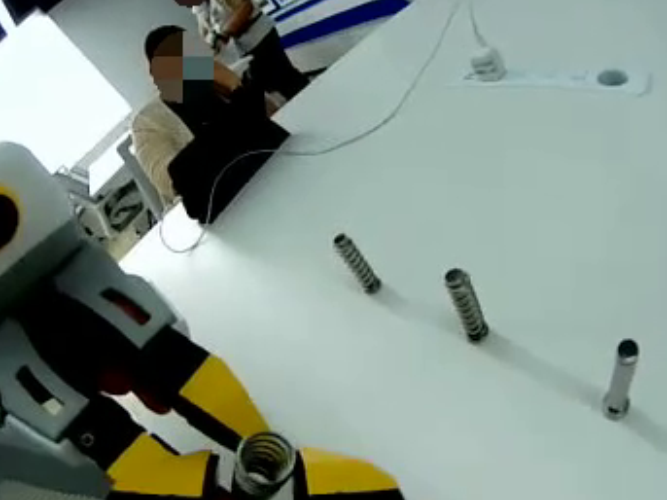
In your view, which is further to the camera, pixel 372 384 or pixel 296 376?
pixel 296 376

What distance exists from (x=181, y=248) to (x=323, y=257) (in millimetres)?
317

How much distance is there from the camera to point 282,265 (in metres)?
0.433

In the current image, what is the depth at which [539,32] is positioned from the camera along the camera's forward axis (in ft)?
1.651

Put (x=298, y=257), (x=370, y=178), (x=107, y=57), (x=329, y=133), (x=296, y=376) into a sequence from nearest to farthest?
(x=296, y=376) < (x=298, y=257) < (x=370, y=178) < (x=329, y=133) < (x=107, y=57)

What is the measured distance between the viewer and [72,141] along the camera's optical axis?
3553mm

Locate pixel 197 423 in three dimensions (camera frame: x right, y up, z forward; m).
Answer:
(-0.047, -0.063, 0.133)

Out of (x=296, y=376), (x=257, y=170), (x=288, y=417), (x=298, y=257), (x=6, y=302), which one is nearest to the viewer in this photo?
(x=6, y=302)

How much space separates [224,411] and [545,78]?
48.6 centimetres

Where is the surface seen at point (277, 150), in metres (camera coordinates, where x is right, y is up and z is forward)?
(-0.095, 0.174, 0.698)

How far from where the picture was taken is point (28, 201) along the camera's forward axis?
4.65 inches

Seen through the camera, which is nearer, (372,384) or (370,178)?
(372,384)

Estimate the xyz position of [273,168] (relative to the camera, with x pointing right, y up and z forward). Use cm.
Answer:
(-9.5, 13.3, 64.9)

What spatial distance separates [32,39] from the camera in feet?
9.893

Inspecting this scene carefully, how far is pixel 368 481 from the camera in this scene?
81 millimetres

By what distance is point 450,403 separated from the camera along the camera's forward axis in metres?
0.231

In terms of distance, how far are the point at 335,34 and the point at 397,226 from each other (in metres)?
3.315

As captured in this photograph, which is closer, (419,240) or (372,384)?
(372,384)

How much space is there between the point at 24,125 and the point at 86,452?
4.574m

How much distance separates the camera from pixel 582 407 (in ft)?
0.604

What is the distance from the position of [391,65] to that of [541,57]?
12.46 inches

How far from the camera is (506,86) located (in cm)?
44.7

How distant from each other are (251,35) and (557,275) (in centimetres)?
243.2
